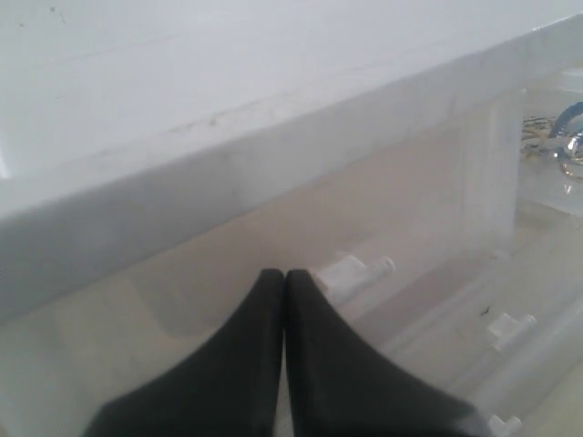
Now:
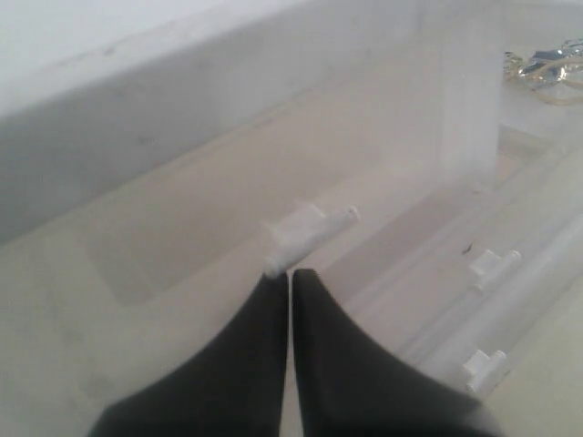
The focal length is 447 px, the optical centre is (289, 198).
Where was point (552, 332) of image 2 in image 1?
[569, 401]
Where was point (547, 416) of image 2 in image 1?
out of view
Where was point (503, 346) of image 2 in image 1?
[520, 413]
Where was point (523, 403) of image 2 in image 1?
out of view
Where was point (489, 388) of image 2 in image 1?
out of view
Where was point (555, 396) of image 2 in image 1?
out of view
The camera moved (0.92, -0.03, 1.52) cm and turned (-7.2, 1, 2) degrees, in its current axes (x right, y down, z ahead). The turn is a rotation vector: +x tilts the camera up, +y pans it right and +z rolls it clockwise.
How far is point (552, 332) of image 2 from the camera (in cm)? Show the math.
Same point in image 1: (569, 401)
Lens distortion: small
Corrected for the turn = (569, 401) rotated by (7.2, -1, -2) degrees = (552, 326)
Shift in y = 326 - 332 = -6 px, too small to triangulate
Depth by eye ≈ 29.3 cm
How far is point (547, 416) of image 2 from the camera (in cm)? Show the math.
Same point in image 1: out of view, so can't triangulate
Depth by eye ≈ 25.3 cm
